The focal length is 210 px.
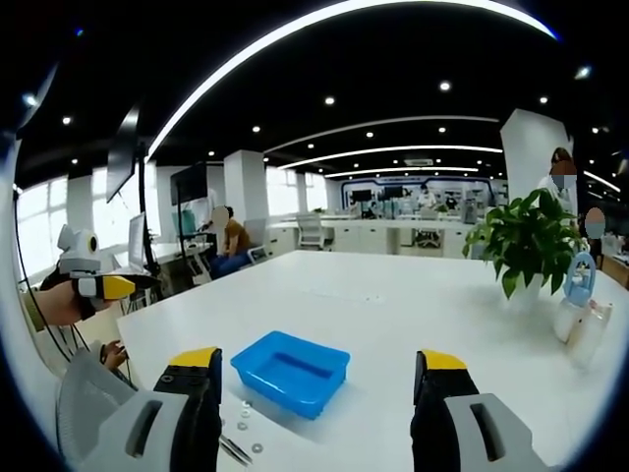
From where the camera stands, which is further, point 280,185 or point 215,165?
point 280,185

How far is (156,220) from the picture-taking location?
3.26 m

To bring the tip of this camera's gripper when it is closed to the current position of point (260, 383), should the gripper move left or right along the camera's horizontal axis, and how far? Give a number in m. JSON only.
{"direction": "left", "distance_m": 0.087}

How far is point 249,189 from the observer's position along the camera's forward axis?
3974mm

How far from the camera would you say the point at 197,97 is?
1.45 metres

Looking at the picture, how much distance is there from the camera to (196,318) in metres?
0.52

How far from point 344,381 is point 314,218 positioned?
9.638 feet

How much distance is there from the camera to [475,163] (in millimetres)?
4139

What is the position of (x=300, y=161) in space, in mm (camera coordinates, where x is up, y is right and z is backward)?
(2349, -449, -5037)

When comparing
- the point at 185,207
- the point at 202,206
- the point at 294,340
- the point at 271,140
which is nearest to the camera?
the point at 294,340

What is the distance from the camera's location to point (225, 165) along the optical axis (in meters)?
3.98

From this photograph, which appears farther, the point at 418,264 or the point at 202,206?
the point at 202,206

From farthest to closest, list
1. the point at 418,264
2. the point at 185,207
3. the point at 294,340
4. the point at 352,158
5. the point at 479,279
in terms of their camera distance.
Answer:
the point at 352,158 → the point at 185,207 → the point at 418,264 → the point at 479,279 → the point at 294,340

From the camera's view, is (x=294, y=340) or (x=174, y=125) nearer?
(x=294, y=340)

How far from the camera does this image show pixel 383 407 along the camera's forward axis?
23.1 cm

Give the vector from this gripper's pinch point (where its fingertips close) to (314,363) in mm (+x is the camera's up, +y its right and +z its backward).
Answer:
(-138, -10, -207)

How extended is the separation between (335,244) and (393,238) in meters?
0.90

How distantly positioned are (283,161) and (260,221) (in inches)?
127.21

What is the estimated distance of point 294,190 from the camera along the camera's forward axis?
18.268ft

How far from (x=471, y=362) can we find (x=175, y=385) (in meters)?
0.44

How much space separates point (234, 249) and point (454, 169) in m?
5.73

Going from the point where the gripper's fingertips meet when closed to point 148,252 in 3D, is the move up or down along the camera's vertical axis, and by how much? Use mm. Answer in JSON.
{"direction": "up", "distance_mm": 60}

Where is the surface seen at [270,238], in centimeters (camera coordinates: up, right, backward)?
(24.6, -86.9, -378.5)

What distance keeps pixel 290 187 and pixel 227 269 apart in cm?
392.3

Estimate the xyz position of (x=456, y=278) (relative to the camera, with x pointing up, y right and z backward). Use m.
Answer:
(-0.105, 0.538, -0.667)

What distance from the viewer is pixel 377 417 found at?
0.702 ft

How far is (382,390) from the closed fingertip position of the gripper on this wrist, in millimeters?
235
